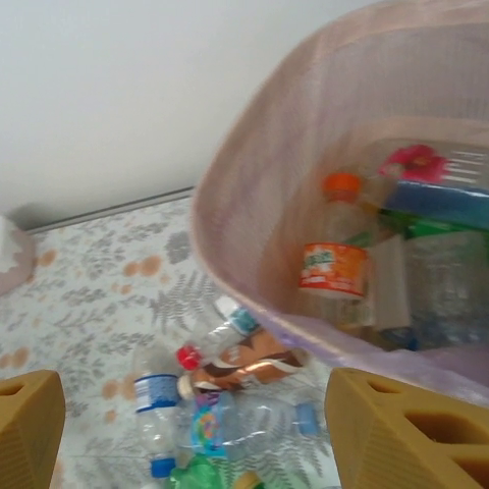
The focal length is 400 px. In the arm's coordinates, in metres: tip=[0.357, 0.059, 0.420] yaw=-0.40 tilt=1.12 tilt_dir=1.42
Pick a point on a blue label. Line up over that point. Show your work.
Blue label: at (440, 203)
Where the gripper would land: (379, 485)
Gap right in the picture ≈ 0.113 m
Gap up in the picture ≈ 0.191 m
Picture right, in the arm's axes = (cos(yaw), sin(yaw)) = (cos(-0.40), sin(-0.40)) = (0.921, -0.389)
Picture up, in the arm's axes = (-sin(yaw), cos(yaw)) = (0.389, 0.921)
Move = gap right × picture right + gap up × picture up = 0.113 × (0.921, -0.389) + 0.191 × (0.389, 0.921) = (0.178, 0.132) m
Target = tip + move = (0.357, 0.059) + (0.178, 0.132) = (0.535, 0.191) m
Length of the move = √(0.178² + 0.132²) = 0.222 m
Lined up before moving (within 0.02 m)? 0.222 ≥ 0.02, so no
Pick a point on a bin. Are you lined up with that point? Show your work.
Bin: at (247, 194)
Where the gripper would land: (379, 485)
Gap right in the picture ≈ -0.025 m
Gap up in the picture ≈ 0.183 m
Picture right, in the arm's axes = (cos(yaw), sin(yaw)) = (cos(-0.40), sin(-0.40)) = (0.921, -0.389)
Picture up, in the arm's axes = (-sin(yaw), cos(yaw)) = (0.389, 0.921)
Move = gap right × picture right + gap up × picture up = -0.025 × (0.921, -0.389) + 0.183 × (0.389, 0.921) = (0.048, 0.178) m
Target = tip + move = (0.357, 0.059) + (0.048, 0.178) = (0.405, 0.237) m
Length of the move = √(0.048² + 0.178²) = 0.184 m
Lined up (within 0.02 m)? 0.184 ≥ 0.02, so no
